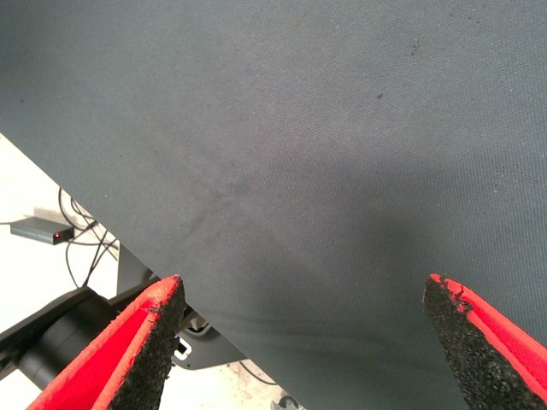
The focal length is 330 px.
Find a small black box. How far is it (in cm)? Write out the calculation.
Pixel: (38, 231)
Edges: (38, 241), (44, 218)
Span in pixels = sqrt((44 - 38)^2 + (241 - 218)^2) = 24 px
Actual span ≈ 11.5 cm
Distance from the camera = focal length * actual span / span in pixels = 330 * 11.5 / 24 = 158.1 cm
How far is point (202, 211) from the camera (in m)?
0.18
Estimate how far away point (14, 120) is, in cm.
20.2
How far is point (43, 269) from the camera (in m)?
1.63
